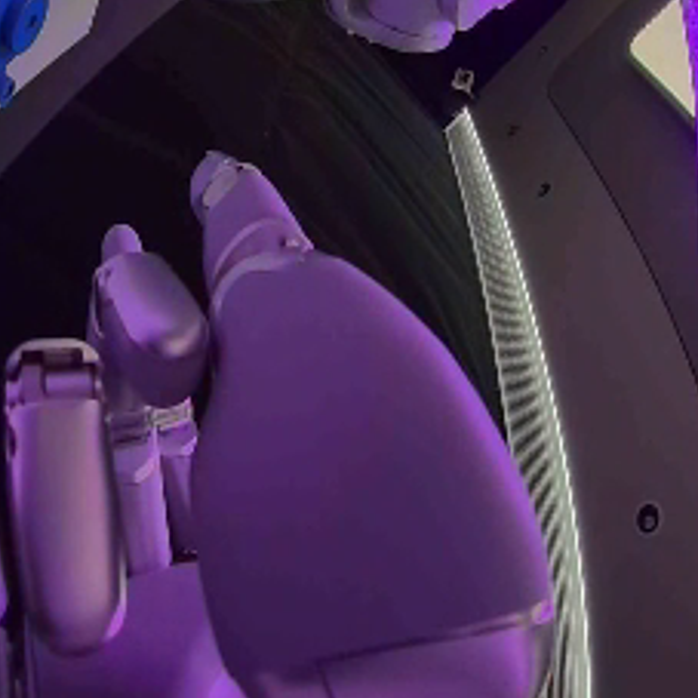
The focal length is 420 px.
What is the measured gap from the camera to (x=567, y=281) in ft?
5.862

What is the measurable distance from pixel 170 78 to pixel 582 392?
5.488 feet

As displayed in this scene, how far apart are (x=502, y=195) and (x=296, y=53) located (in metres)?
1.327

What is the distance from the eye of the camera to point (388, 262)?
1.442m

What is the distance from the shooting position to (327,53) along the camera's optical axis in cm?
193.4

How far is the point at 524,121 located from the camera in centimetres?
236.6

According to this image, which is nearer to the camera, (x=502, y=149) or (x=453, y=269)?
(x=453, y=269)

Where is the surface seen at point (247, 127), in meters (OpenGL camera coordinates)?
(-0.276, 0.515, -1.099)

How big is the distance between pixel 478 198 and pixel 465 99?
2.474ft

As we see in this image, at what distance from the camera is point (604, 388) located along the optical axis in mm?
1494

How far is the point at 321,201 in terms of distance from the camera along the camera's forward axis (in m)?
1.252

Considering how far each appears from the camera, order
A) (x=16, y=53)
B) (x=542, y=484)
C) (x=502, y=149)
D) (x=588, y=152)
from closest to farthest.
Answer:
(x=16, y=53), (x=542, y=484), (x=588, y=152), (x=502, y=149)

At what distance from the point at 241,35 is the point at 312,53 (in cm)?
53.6

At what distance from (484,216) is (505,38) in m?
1.195

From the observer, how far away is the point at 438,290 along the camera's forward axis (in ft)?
5.565

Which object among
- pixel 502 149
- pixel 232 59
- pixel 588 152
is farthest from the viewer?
pixel 502 149

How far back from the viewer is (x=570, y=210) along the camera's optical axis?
1908mm

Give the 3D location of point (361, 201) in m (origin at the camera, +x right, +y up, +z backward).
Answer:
(0.054, 0.423, -1.470)

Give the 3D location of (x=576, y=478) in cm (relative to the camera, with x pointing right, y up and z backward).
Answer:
(85.3, -37.7, -143.6)

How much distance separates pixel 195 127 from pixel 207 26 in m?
0.500

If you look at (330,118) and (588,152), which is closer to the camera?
(330,118)

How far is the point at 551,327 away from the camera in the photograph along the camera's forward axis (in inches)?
69.36

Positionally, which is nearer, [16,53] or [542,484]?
[16,53]
